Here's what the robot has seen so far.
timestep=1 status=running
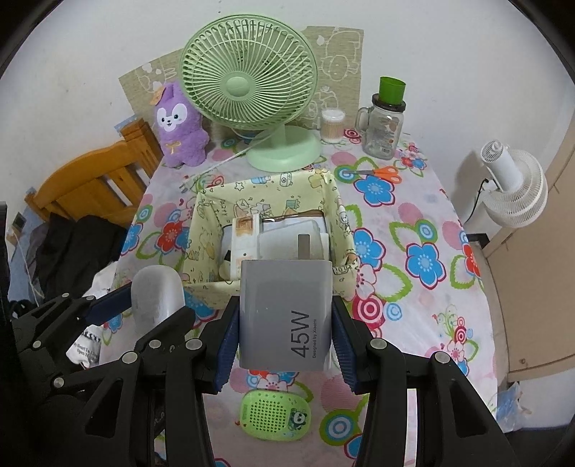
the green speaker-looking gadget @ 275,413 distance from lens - 225 millimetres
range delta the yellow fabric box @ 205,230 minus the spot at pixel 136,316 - 166 millimetres
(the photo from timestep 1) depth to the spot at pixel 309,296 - 104 millimetres
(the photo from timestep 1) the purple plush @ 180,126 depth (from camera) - 411 millimetres
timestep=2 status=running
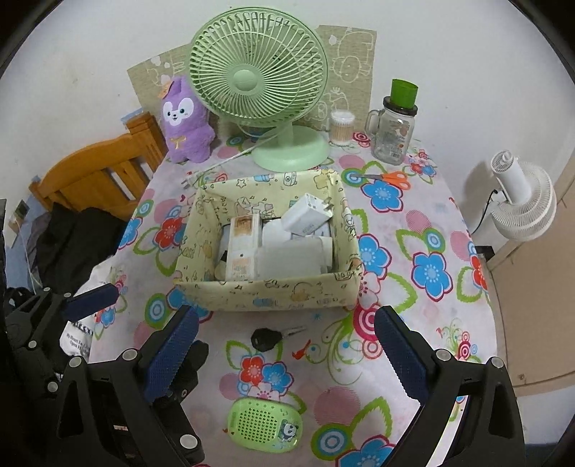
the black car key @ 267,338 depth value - 269 millimetres
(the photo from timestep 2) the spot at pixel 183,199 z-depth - 424 millimetres
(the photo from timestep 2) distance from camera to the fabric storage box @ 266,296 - 226 millimetres
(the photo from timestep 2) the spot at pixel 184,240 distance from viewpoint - 244 millimetres
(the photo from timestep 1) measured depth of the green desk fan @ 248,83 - 244 millimetres
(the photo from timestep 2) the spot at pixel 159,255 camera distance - 355 millimetres
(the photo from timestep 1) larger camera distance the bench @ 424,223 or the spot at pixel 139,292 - the bench @ 424,223
